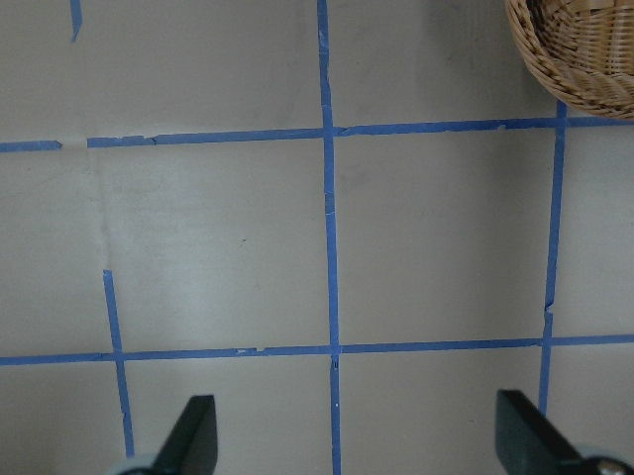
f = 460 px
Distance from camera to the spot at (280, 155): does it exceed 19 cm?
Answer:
yep
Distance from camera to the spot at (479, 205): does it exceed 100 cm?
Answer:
nope
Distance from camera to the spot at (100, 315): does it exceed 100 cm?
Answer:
nope
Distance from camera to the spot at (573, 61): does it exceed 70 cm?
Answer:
nope
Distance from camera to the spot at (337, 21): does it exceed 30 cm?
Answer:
yep
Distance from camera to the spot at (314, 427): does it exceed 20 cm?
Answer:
yep
